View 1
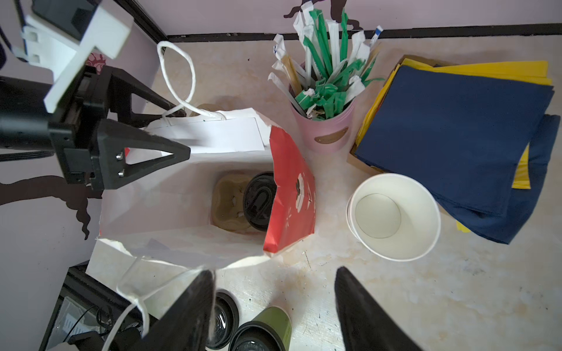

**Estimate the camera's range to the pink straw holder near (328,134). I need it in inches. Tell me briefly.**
I'd estimate 12.6 inches.

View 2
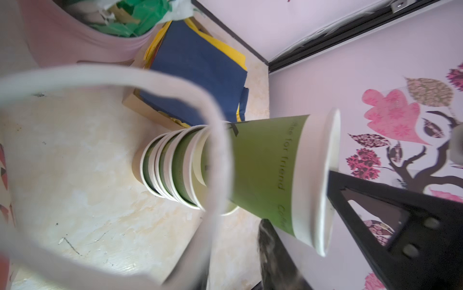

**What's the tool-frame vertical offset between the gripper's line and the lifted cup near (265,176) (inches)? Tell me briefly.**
Shift 1.0 inches up to line up.

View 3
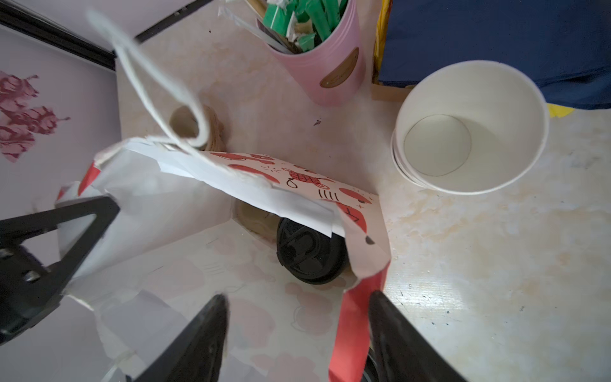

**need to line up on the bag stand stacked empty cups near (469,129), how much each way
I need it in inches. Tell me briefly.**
7.0 inches right and 1.3 inches up should do it.

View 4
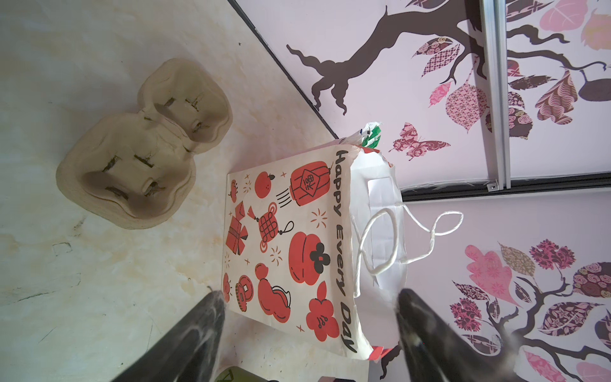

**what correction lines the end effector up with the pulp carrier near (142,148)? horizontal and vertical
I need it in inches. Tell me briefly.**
The offset is 7.9 inches left and 0.2 inches up.

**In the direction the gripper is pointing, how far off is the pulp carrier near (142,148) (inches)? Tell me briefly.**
Still 7.5 inches.

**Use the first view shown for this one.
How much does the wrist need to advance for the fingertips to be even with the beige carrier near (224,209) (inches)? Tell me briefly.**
The beige carrier near (224,209): 10.6 inches.

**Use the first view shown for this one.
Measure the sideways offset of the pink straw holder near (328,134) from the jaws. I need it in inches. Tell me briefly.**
For the pink straw holder near (328,134): 3.7 inches right.

